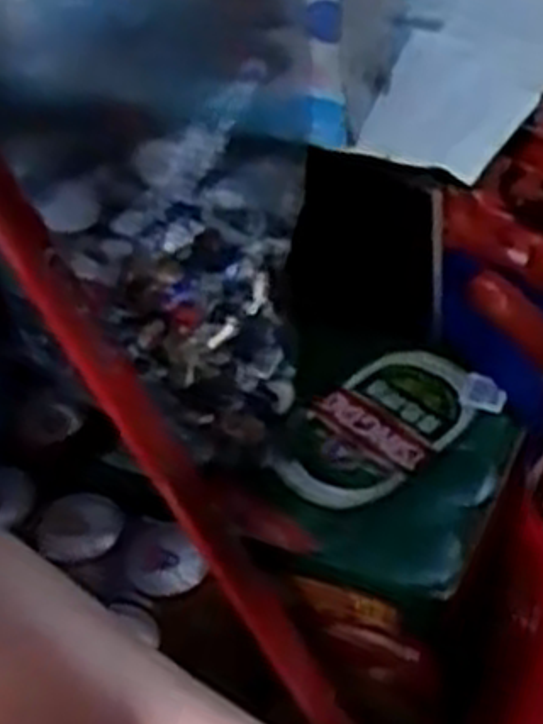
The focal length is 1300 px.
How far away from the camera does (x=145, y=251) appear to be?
0.762 meters

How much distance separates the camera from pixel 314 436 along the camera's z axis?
86.7cm

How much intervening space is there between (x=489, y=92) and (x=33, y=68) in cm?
29.7

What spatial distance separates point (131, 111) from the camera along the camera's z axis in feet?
2.642

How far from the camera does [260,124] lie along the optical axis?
2.678 ft

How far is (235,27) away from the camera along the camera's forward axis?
2.507 feet

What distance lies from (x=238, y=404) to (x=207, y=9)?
247 mm

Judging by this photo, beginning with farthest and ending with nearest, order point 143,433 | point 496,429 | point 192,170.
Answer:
point 496,429 > point 192,170 > point 143,433

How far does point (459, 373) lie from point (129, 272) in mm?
255

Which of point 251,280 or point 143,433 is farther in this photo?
point 251,280

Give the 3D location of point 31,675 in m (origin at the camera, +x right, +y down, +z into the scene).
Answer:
(-0.066, 0.086, 0.367)

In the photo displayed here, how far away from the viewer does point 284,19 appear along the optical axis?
753mm

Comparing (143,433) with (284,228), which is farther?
(284,228)

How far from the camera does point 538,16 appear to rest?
0.904m

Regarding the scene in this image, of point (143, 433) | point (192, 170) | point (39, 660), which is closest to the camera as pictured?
point (39, 660)

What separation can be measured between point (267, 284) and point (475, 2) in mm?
284

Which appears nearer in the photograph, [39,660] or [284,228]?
[39,660]

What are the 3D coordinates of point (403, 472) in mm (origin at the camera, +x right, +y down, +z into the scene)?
(85, 70, 840)

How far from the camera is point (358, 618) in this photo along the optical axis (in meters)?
0.812

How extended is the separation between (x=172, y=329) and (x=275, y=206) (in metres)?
0.106

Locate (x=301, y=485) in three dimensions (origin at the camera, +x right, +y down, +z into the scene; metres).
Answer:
(0.019, 0.079, 0.838)

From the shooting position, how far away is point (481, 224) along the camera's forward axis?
1.008 metres

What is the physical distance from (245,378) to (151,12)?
0.236 m
